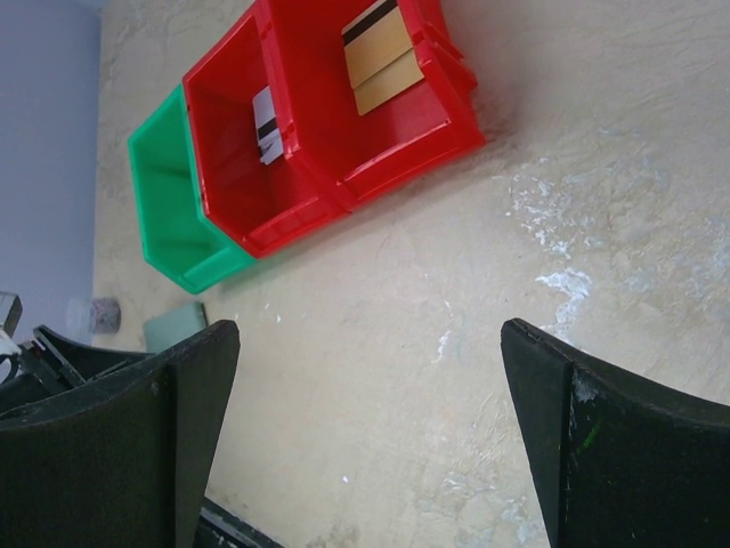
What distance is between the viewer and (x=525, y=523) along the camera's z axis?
29.9cm

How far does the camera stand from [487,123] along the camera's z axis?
1.038ft

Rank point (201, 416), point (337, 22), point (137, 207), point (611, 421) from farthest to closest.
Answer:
point (137, 207) > point (337, 22) > point (201, 416) > point (611, 421)

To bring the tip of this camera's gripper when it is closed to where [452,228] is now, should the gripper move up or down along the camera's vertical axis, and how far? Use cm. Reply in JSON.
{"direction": "up", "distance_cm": 5.4}

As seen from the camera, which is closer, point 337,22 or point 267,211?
point 337,22

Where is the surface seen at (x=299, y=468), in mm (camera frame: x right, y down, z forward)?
(-72, 184, 436)

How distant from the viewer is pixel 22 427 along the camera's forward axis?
0.060 metres

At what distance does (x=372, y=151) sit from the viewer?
36.9cm

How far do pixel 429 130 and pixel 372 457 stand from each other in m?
0.266

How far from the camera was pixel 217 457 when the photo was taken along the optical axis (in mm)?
524

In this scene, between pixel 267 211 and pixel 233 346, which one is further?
pixel 267 211

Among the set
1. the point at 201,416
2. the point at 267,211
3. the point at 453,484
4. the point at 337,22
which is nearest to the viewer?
the point at 201,416

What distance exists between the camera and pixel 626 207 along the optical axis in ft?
0.860

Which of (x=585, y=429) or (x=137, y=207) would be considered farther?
(x=137, y=207)

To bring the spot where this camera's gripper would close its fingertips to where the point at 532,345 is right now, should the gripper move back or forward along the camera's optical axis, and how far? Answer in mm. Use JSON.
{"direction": "back", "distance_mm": 26}

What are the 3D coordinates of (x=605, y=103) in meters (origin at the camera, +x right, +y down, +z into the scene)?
(0.141, -0.107, 0.269)

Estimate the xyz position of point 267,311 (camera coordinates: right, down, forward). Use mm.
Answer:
(-109, 32, 464)

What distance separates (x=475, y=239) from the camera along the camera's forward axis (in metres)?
0.323

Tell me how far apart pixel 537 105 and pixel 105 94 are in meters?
0.717

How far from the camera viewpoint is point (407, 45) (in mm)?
346

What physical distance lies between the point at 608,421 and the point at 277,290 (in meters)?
0.398

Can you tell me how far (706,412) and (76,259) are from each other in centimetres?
88.0

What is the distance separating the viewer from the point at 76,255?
2.466 ft

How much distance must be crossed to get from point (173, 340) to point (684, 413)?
1.949 feet

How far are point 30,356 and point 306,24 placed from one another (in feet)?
1.334

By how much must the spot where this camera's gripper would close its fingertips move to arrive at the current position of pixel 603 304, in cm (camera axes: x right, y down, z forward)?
(14.1, -0.1, 12.0)

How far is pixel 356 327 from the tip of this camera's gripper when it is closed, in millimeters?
242
